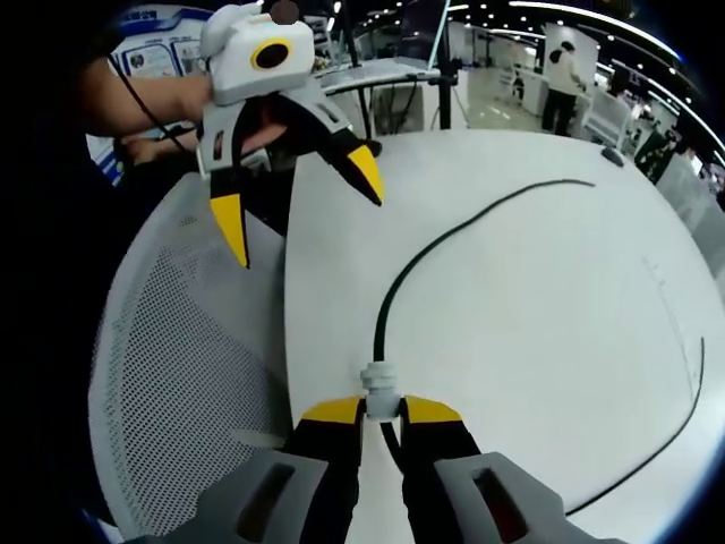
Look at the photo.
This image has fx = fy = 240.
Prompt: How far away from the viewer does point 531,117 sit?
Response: About 2369 mm.

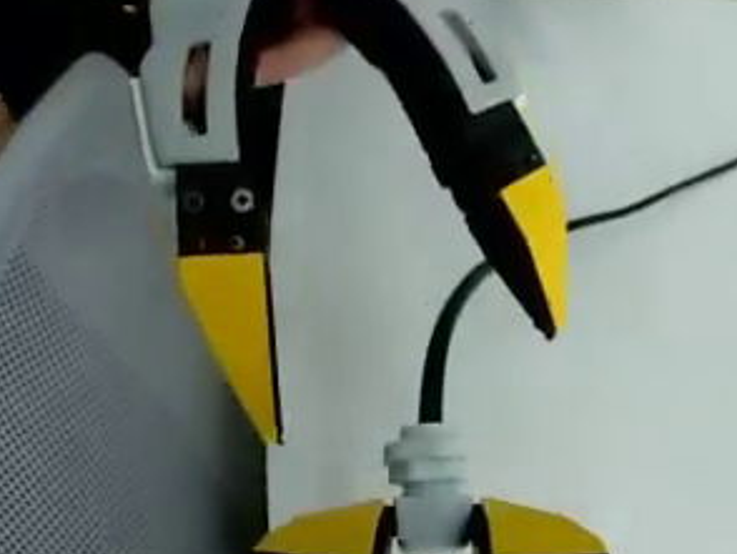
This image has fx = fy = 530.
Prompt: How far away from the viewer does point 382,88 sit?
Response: About 416 mm.

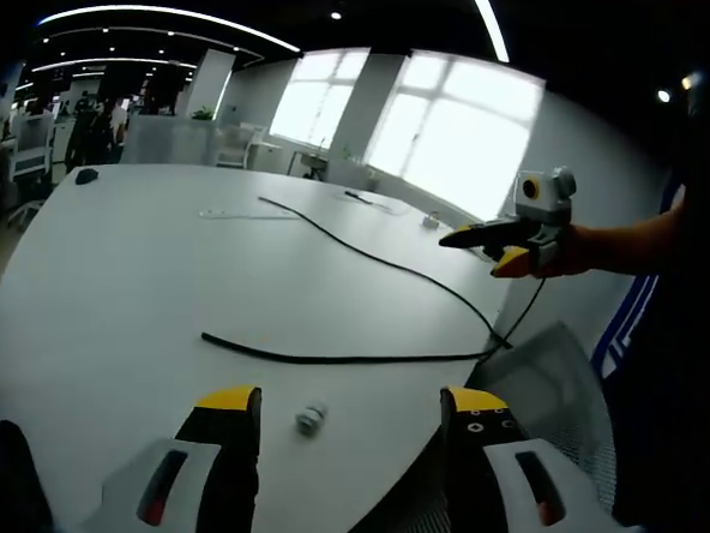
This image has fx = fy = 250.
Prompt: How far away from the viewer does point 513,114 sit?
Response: About 1877 mm.

